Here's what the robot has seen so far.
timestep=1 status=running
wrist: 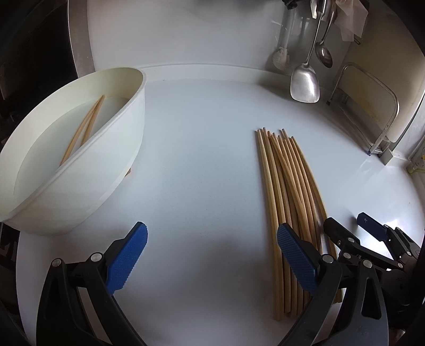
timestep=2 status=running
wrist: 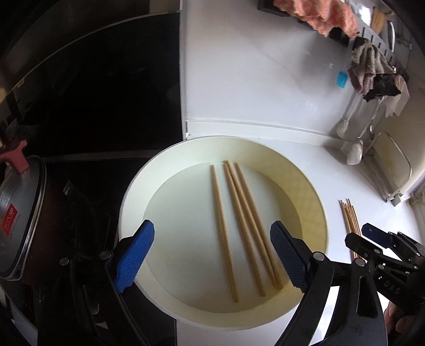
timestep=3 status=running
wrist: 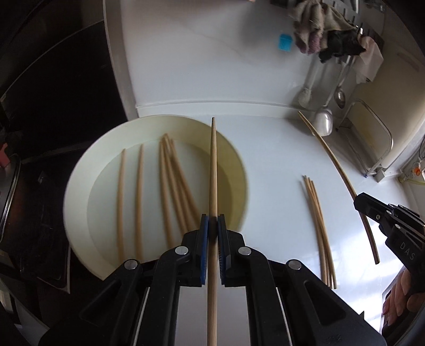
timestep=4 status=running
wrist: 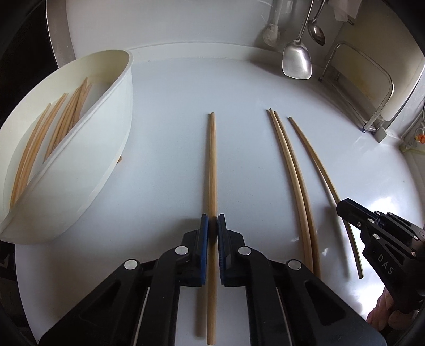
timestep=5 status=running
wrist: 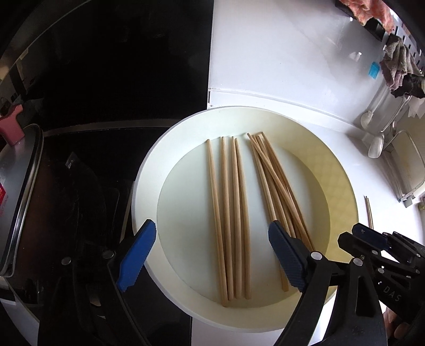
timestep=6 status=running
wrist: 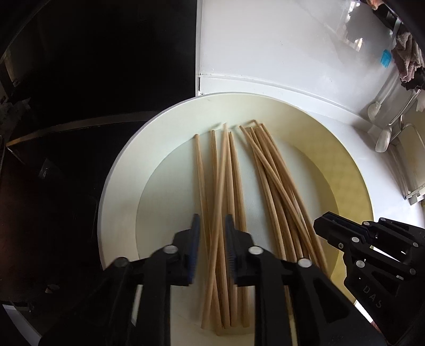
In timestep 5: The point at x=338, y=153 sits 0.320 m from the camera.
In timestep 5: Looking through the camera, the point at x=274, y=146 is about 0.267 m away.
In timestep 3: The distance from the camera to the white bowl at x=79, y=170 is 0.214 m.
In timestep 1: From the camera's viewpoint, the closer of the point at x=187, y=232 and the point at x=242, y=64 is the point at x=187, y=232.
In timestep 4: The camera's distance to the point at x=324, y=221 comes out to 0.138 m.
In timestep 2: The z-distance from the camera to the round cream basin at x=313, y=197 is 0.222 m.
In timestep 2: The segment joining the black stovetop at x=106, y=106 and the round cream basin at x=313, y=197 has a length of 0.406 m.
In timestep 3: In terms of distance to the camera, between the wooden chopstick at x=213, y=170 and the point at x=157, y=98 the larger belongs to the point at x=157, y=98.
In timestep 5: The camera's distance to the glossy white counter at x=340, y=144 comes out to 0.339 m.
